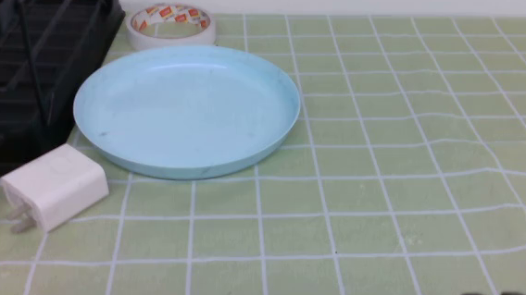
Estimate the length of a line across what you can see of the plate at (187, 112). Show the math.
True size ~ 18.6 cm
Opposite edges: (74, 112), (298, 112)
Apparent size = 298 - 74 = 224 px
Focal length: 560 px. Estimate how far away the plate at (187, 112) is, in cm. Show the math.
Distance from the camera = focal length * true size / apparent size = 560 * 18.6 / 224 = 46.5 cm
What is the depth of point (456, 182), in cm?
44.2
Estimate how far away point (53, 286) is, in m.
0.35
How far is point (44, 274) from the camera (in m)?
0.36
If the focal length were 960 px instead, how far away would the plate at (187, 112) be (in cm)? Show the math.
Distance from the camera = focal length * true size / apparent size = 960 * 18.6 / 224 = 79.7 cm
